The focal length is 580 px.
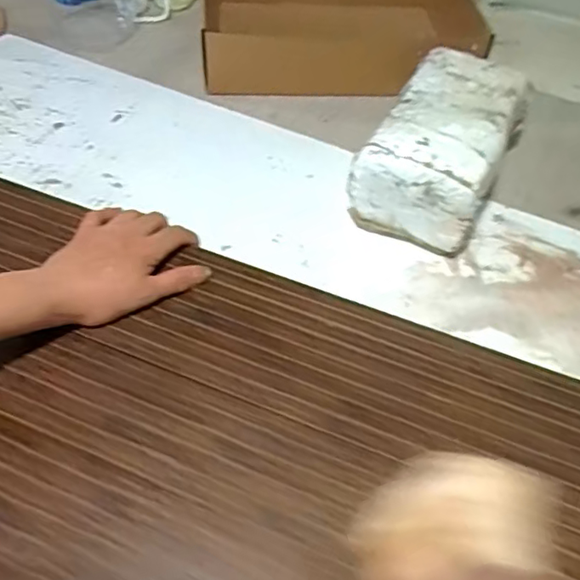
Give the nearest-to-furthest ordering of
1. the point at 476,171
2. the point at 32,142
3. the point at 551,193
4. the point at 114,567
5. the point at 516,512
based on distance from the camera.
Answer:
the point at 114,567, the point at 516,512, the point at 476,171, the point at 32,142, the point at 551,193

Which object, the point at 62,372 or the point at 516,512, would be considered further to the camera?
the point at 62,372

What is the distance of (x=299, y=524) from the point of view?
0.36m

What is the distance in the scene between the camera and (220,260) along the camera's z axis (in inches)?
19.74

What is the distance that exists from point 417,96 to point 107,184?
13.37 inches

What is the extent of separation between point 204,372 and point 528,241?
1.258 feet

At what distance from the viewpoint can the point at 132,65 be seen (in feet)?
2.63

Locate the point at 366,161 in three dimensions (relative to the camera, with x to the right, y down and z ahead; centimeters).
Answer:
(7.1, -11.9, 53.8)

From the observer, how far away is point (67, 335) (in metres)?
0.44

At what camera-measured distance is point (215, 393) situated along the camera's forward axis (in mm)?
417

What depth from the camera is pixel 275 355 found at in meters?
0.44

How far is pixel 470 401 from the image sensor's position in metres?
0.43

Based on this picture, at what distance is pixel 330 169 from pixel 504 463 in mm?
378

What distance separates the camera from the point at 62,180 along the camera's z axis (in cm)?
62.0

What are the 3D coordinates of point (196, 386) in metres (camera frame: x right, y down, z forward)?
(-0.067, 0.070, 0.420)

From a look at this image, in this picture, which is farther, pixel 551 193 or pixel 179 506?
pixel 551 193

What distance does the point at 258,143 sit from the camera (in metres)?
0.68

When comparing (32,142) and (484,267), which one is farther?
(32,142)

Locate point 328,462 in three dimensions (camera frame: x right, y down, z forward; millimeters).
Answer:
(26, 115, 389)

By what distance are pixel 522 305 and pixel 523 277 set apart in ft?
0.12

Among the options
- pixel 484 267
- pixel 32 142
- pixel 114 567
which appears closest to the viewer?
pixel 114 567

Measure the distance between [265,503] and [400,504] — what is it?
8.4 centimetres

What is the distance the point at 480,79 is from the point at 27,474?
550 mm
